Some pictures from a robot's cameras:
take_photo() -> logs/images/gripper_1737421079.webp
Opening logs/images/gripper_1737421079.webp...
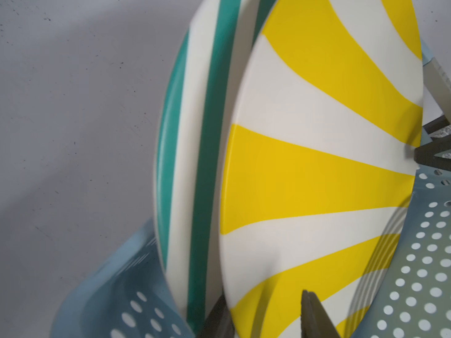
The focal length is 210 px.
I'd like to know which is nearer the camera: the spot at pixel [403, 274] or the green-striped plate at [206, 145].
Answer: the green-striped plate at [206, 145]
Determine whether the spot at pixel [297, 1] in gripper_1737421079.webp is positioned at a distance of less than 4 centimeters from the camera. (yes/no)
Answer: no
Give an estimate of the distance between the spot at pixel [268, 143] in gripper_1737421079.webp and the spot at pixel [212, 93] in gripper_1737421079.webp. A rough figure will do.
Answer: 3 centimeters
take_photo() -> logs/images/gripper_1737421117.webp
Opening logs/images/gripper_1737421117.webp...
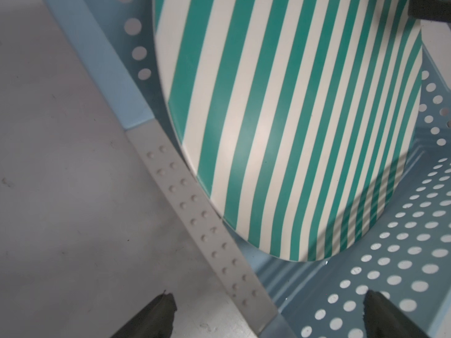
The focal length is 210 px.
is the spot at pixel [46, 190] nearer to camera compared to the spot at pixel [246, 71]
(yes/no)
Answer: no
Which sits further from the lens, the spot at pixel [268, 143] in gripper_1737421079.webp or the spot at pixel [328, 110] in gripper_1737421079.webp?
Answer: the spot at pixel [328, 110] in gripper_1737421079.webp
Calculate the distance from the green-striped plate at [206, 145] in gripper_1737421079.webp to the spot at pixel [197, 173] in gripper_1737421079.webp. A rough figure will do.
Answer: 1 centimeter
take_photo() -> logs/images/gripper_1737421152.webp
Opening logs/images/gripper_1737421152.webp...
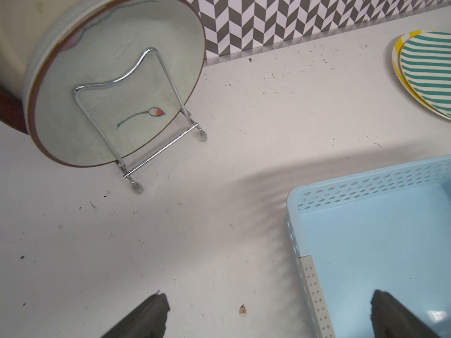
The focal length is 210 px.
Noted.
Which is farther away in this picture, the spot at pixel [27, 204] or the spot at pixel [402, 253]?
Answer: the spot at pixel [27, 204]
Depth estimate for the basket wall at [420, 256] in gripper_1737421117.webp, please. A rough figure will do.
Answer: 13 centimeters
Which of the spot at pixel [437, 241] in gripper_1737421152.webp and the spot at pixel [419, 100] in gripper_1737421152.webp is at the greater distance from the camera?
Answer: the spot at pixel [419, 100] in gripper_1737421152.webp
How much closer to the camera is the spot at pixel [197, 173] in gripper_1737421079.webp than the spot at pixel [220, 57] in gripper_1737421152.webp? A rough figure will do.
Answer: 35 centimeters
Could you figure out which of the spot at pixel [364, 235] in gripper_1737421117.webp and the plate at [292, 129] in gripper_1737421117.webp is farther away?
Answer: the spot at pixel [364, 235] in gripper_1737421117.webp
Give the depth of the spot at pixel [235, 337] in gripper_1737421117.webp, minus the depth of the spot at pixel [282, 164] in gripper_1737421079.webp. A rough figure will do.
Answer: 6 centimeters
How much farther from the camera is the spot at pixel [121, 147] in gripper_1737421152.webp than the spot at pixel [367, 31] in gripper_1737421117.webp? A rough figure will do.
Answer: 12 centimeters
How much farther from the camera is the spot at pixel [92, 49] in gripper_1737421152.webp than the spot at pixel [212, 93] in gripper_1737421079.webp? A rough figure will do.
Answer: 11 centimeters
